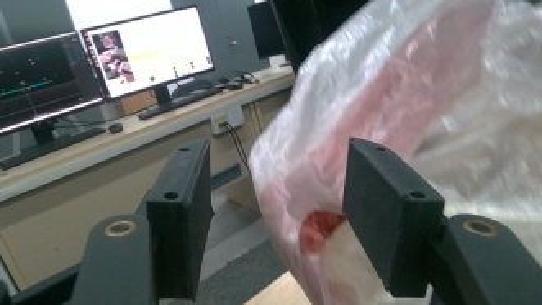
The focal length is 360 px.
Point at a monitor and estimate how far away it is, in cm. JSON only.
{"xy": [149, 53], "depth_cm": 177.7}
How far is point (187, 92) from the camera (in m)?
1.968
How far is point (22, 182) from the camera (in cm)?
120.6
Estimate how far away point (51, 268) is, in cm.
131.6
